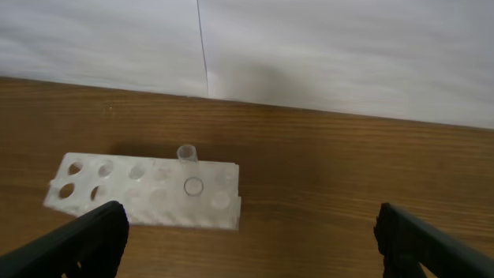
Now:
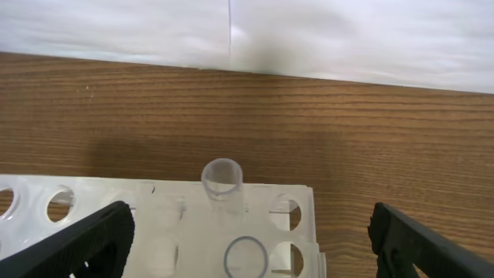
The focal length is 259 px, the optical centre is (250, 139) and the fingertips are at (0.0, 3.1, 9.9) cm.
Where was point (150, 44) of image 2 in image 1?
[154, 80]
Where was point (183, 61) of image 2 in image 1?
[176, 91]
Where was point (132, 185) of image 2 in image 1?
[143, 161]
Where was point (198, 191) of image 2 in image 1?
[178, 164]
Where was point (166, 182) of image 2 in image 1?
[161, 159]
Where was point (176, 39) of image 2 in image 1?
[169, 77]
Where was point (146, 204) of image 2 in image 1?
[150, 169]
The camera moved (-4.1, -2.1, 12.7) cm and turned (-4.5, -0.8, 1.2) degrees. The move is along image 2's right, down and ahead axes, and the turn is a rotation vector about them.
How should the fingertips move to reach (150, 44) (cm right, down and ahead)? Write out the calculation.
Match in image 1: (154, 80)
Lens distortion: small
Without the rotation = (154, 80) rotated by (4.5, 0.8, -1.2) degrees = (155, 61)
Disparity in y = 61 - 44 = 17 px
Pixels from centre = 61 - 139 = -78 px
Depth = (focal length * move down - pixels from centre * move ahead) / disparity = (259 * (-2.1) - (-78) * 12.7) / 17 = (-543.9 - (-990.6)) / 17 = 446.7 / 17 = 26.3 cm
Right of the camera = (x - centre x) * depth / focal length = (150 - 250) * 26.3 / 259 = -10.2 cm
Down from the camera = (y - centre y) * depth / focal length = (44 - 139) * 26.3 / 259 = -9.6 cm
From the fingertips = (right, down, depth) - fingertips = (-10.2, -9.6, 26.3) - (0.0, 3.1, 9.9) = (-10.2, -12.7, 16.4) cm
If I closed now, would that point be between the fingertips? no
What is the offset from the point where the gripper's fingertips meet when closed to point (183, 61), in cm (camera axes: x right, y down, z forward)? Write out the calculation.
Match in image 1: (176, 91)
Lens distortion: small, but the shift is too small to rely on once the turn is undone
Depth by eye ~ 28.1 cm
Right of the camera = (x - centre x) * depth / focal length = (183 - 250) * 28.1 / 259 = -7.3 cm
Down from the camera = (y - centre y) * depth / focal length = (61 - 139) * 28.1 / 259 = -8.5 cm
From the fingertips = (right, down, depth) - fingertips = (-7.3, -8.5, 28.1) - (0.0, 3.1, 9.9) = (-7.3, -11.6, 18.2) cm
If I closed now, would that point be between the fingertips? no
